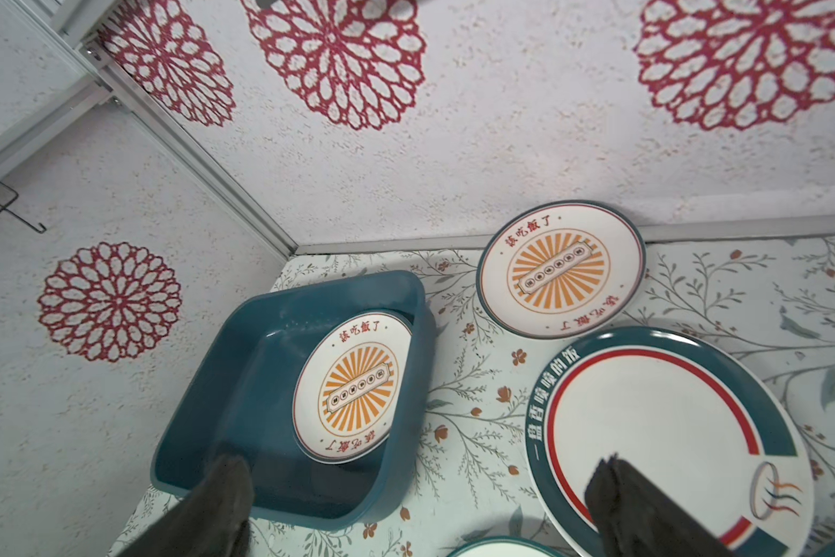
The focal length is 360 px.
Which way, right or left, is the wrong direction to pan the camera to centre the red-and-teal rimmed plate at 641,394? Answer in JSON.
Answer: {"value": "left"}
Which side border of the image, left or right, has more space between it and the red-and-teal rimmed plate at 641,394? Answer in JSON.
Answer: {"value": "left"}
